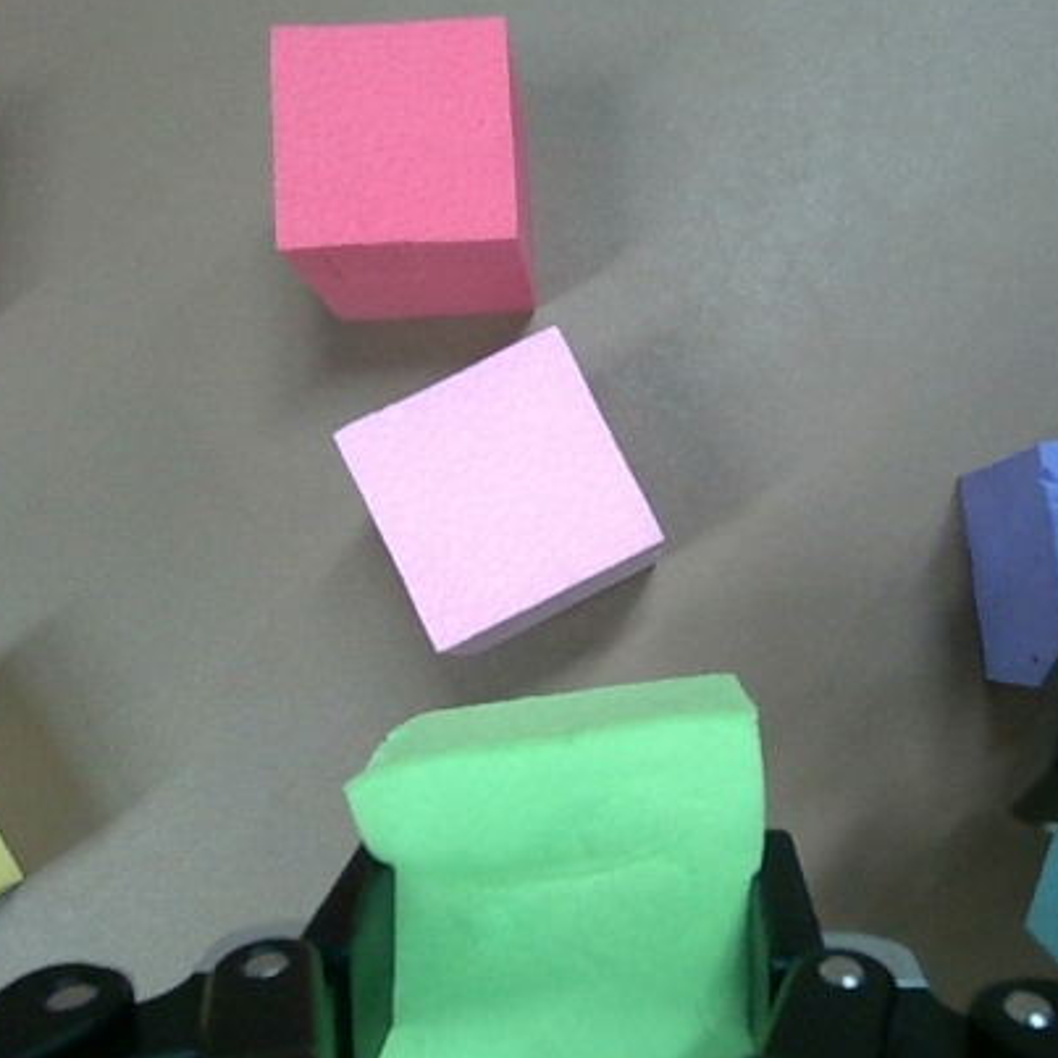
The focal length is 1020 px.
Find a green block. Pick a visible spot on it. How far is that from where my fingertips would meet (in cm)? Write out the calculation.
Where the fingertips would meet: pixel (579, 911), depth: about 16.4 cm
Green block: pixel (557, 909), depth: about 13.8 cm
Forward = object depth - fingertip depth = 13.8 - 16.4 = -2.6 cm
Right of the fingertips: about -0.1 cm
Down from the fingertips: about -1.0 cm
Distance = sqrt(forward^2 + right^2 + down^2) = sqrt((-2.6)^2 + (-0.1)^2 + (-1.0)^2) = 2.8 cm
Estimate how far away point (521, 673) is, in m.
0.299
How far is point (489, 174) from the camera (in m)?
0.256
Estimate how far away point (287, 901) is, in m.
0.290
